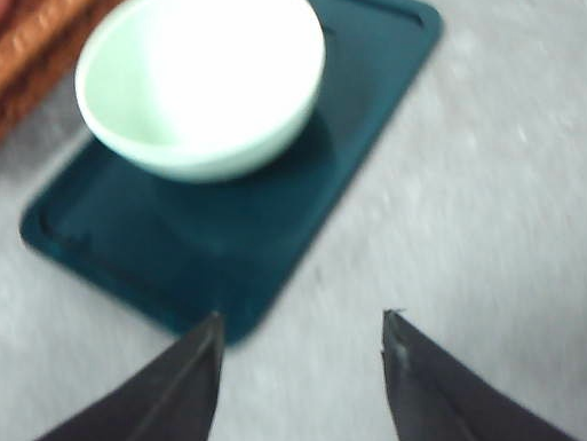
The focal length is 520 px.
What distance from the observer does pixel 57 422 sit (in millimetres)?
260

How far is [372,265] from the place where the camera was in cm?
27.4

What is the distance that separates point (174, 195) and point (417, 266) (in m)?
0.145

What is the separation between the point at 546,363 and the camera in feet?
0.794

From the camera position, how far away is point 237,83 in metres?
0.326

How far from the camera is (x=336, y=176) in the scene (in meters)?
0.294

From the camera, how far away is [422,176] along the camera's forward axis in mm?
294

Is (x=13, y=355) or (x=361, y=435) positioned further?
(x=13, y=355)

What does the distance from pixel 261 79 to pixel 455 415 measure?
0.270 meters

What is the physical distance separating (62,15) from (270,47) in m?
0.126

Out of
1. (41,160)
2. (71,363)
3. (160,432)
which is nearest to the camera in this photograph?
(160,432)

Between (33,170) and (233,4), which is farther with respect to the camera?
(33,170)

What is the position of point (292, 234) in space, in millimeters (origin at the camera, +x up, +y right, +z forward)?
(-8, -1, 284)

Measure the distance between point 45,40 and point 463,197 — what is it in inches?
10.28

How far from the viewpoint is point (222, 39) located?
1.045 feet

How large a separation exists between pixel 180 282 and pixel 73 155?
0.117 metres

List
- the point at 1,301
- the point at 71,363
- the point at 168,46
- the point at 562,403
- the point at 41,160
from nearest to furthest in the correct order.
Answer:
the point at 562,403, the point at 71,363, the point at 1,301, the point at 168,46, the point at 41,160

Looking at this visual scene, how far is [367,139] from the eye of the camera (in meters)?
0.301

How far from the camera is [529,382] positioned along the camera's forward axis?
24.0 cm

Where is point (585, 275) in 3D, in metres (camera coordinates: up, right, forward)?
(-0.027, 0.145, 0.257)

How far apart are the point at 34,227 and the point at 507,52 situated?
1.010 ft

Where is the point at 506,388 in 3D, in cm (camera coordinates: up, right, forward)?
(-7.7, 9.8, 24.0)

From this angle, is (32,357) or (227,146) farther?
(32,357)
